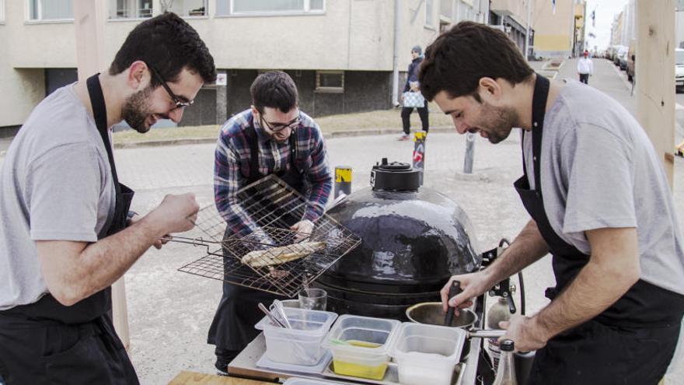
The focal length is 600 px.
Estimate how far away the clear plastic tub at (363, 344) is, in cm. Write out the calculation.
Edge pixels: (326, 344), (393, 344)
Real span: about 22.8 cm
Apparent span = 393 - 326 = 67 px
Depth = focal length * real span / apparent span = 600 * 22.8 / 67 = 204.2 cm
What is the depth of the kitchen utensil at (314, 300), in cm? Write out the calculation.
Edge pixels: (298, 299), (327, 299)
Real span: about 11.8 cm
Apparent span = 327 - 298 = 29 px
Depth = focal length * real span / apparent span = 600 * 11.8 / 29 = 244.1 cm
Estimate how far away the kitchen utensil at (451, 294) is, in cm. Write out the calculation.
Edge pixels: (457, 280), (446, 325)
Real span: about 18.1 cm
Apparent span = sqrt((457 - 446)^2 + (325 - 280)^2) = 46 px
Depth = focal length * real span / apparent span = 600 * 18.1 / 46 = 236.1 cm
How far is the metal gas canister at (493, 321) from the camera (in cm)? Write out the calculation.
Edge pixels: (506, 297), (495, 369)
Real span: about 37.6 cm
Apparent span = sqrt((506 - 495)^2 + (369 - 297)^2) = 73 px
Depth = focal length * real span / apparent span = 600 * 37.6 / 73 = 309.0 cm
